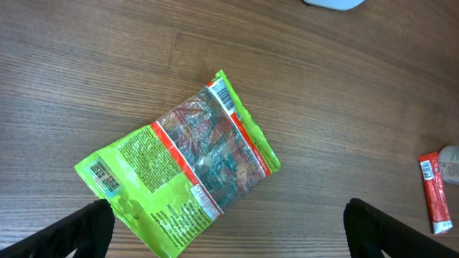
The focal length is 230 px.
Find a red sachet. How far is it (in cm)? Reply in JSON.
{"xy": [434, 193], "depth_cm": 40.4}
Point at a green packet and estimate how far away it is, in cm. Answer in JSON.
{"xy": [179, 165], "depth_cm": 24.7}
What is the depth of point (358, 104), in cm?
34.9
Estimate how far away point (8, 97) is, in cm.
21.0
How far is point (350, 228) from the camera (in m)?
0.091
